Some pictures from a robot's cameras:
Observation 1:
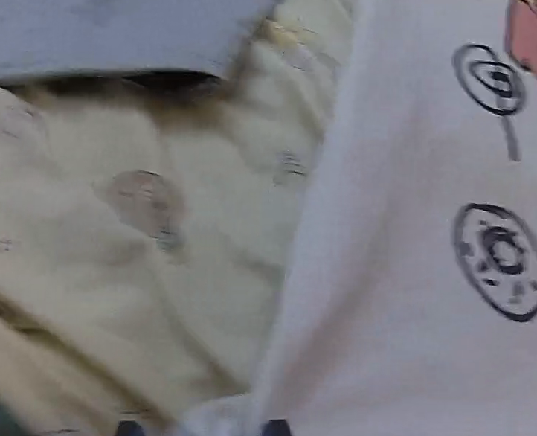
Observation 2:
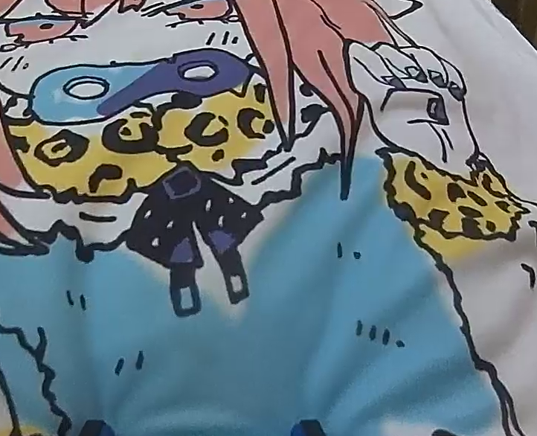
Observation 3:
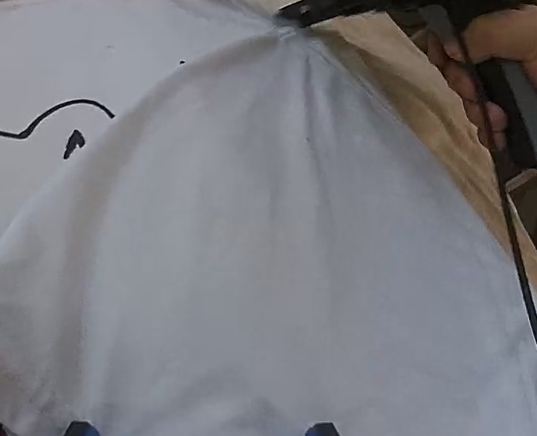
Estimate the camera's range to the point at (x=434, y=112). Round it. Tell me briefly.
Close to 31 cm.
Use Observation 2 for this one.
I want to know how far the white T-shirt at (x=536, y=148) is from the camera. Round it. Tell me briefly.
21 cm, roughly.
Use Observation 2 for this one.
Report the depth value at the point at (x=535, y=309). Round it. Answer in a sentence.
I'd estimate 14 cm.
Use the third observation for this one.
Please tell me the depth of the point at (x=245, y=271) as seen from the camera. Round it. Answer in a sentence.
It's roughly 15 cm from the lens.
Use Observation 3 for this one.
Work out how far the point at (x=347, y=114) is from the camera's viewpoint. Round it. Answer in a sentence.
I'd estimate 24 cm.
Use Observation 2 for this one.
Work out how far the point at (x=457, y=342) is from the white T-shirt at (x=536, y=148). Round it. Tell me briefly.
Looks like 14 cm.
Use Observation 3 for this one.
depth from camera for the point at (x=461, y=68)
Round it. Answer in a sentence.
It's roughly 23 cm from the lens.
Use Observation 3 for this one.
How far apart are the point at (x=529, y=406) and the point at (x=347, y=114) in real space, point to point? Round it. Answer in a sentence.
It's about 17 cm.
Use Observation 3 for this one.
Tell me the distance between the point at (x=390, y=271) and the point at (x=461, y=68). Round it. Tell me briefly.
~13 cm
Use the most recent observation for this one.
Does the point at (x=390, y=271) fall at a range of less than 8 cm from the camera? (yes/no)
no
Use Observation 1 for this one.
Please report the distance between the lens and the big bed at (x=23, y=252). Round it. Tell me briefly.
Close to 20 cm.
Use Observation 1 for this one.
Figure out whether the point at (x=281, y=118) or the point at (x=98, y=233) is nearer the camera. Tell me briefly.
The point at (x=98, y=233), by the look of it.
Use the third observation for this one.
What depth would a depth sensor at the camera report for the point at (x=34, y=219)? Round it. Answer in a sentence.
It's 12 cm away.
